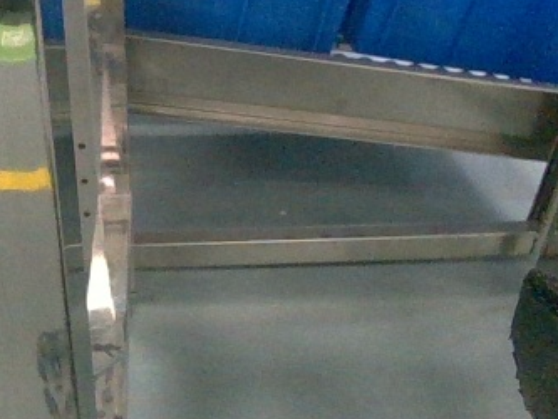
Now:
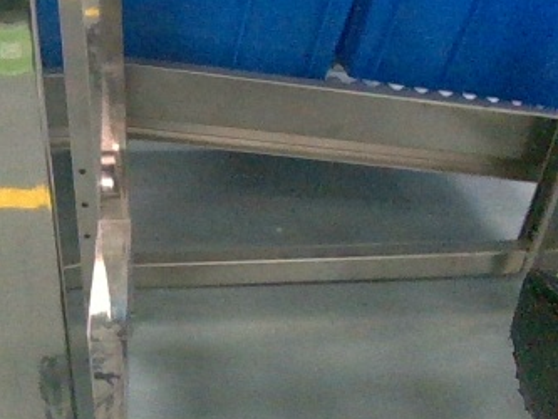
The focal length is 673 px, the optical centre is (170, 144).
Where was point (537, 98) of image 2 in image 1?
[547, 74]
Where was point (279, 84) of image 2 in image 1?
[283, 59]
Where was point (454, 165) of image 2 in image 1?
[464, 142]
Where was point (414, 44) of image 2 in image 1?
[421, 19]
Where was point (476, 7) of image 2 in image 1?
out of view
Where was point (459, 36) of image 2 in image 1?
[468, 10]
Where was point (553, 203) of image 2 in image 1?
out of view
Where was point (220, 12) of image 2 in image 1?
out of view
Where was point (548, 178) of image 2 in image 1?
out of view
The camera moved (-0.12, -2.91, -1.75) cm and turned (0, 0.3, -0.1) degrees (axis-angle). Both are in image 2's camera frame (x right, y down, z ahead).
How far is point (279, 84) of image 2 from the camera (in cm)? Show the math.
Match in image 1: (283, 59)
Lens distortion: small
Without the rotation = (283, 59) rotated by (0, -0.3, 0.1) degrees = (280, 59)
Shift in y = 59 - 84 = -25 px
Pixels from centre = 59 - 144 = -85 px
Depth = (focal length · move down - pixels from centre · move ahead) / shift = (673 · (-2.91) - (-85) · (-1.75)) / (-25) = (-1958.43 - 148.75) / (-25) = -2107.18 / (-25) = 84.3 cm
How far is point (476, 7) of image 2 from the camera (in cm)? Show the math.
Match in image 1: out of view, so can't triangulate
Depth by eye ≈ 85.3 cm
